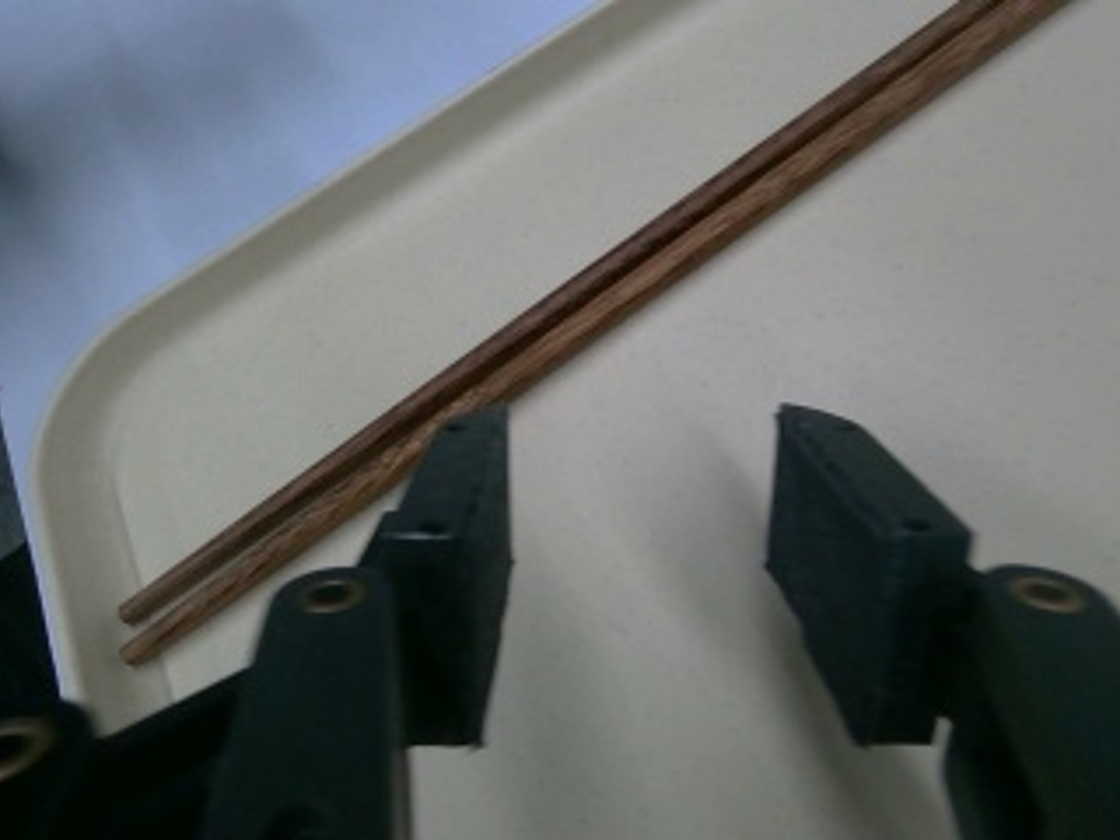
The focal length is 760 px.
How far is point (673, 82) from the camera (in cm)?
17.7
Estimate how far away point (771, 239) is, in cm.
15.4
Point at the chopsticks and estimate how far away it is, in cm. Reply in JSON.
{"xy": [628, 264], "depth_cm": 15.7}
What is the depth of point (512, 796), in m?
0.124
